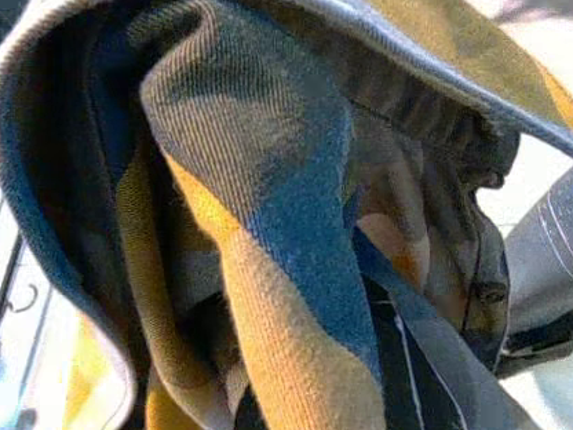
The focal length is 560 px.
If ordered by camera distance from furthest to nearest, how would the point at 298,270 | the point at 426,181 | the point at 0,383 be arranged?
the point at 0,383, the point at 426,181, the point at 298,270

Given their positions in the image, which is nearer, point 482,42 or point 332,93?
point 332,93

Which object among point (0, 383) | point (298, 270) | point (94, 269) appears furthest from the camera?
point (0, 383)

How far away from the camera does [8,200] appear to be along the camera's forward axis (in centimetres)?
7.3

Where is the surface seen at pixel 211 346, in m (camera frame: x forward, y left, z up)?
(0.091, 0.012, -0.021)

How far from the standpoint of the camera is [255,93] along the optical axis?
0.066 metres

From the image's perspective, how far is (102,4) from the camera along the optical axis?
67 mm

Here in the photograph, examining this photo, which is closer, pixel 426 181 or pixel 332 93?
pixel 332 93

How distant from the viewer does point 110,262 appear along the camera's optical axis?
85 millimetres

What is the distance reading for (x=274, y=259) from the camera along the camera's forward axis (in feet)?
0.202

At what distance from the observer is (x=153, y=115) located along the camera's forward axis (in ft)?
0.217

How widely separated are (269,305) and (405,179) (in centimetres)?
8.0

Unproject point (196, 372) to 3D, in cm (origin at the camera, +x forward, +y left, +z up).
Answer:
(8.9, 1.4, -2.5)

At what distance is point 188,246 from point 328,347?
32 mm

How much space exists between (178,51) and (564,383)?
88.0 cm

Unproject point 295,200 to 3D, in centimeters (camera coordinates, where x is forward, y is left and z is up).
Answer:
(6.4, -0.1, 0.2)

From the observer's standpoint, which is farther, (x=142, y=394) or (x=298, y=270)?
(x=142, y=394)

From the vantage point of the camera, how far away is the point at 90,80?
7.1cm

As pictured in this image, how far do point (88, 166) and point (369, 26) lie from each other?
43 millimetres

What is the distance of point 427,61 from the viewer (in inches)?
3.37

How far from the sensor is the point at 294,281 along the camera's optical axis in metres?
0.061

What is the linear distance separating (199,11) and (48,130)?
1.04 inches
